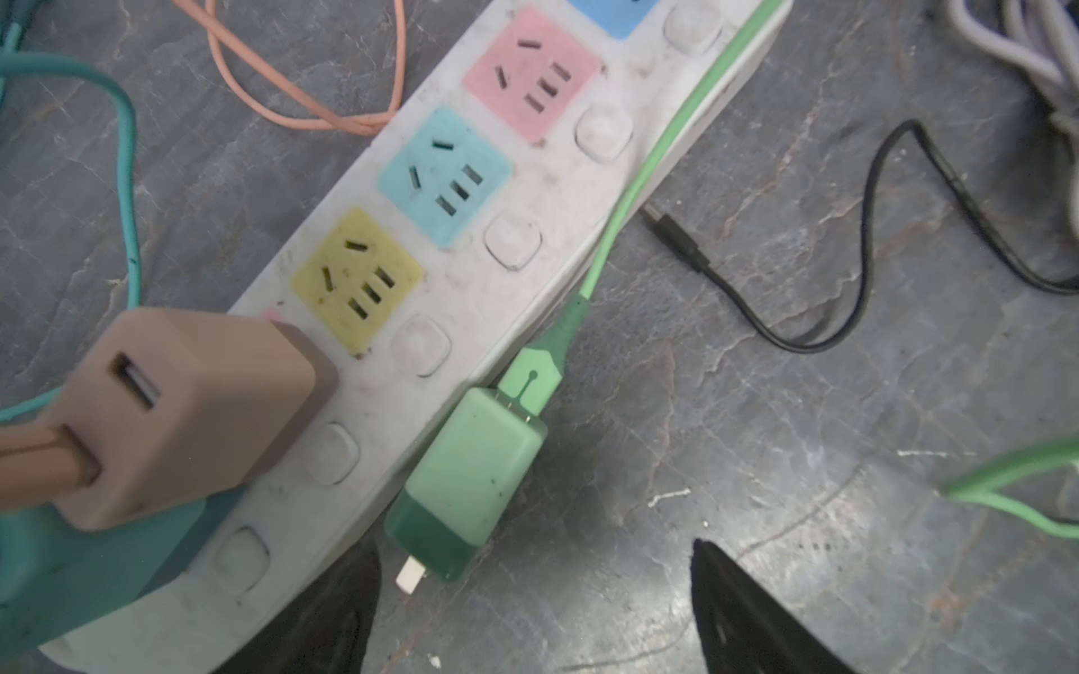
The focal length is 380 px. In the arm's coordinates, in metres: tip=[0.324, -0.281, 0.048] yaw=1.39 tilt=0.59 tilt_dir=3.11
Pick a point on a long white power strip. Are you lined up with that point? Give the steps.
Long white power strip: at (500, 244)
Where the gripper would land: (548, 502)
Gap right in the picture ≈ -0.012 m
Gap up in the picture ≈ 0.080 m
Picture right, in the arm's axes = (cos(yaw), sin(yaw)) = (cos(1.39), sin(1.39)) = (0.180, 0.984)
Picture up, in the arm's axes = (-sin(yaw), cos(yaw)) = (-0.984, 0.180)
Move = gap right × picture right + gap up × picture up = -0.012 × (0.180, 0.984) + 0.080 × (-0.984, 0.180) = (-0.081, 0.003) m
Target = tip + move = (0.324, -0.281) + (-0.081, 0.003) = (0.243, -0.278) m
Length of the move = √((-0.081)² + 0.003²) = 0.081 m
Lined up (within 0.02 m)? 0.081 ≥ 0.02, so no
